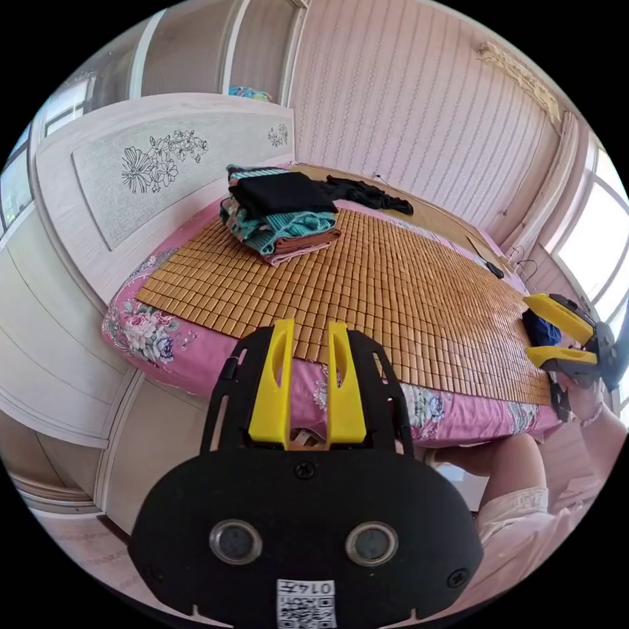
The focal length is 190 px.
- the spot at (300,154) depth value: 169 cm.
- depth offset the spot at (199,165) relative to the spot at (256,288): 8 cm.
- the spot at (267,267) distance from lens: 60 cm.
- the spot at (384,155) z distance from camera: 152 cm.
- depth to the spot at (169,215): 59 cm.
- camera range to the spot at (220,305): 48 cm.
